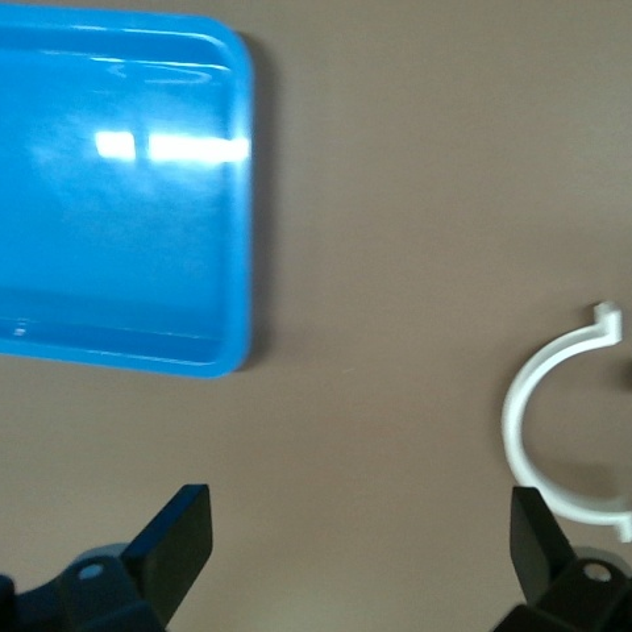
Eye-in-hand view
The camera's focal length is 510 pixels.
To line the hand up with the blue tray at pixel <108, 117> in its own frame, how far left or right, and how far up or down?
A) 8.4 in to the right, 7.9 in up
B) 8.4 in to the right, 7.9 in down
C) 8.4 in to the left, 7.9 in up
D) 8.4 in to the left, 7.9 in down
C
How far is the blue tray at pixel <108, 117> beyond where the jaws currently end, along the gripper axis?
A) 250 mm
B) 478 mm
A
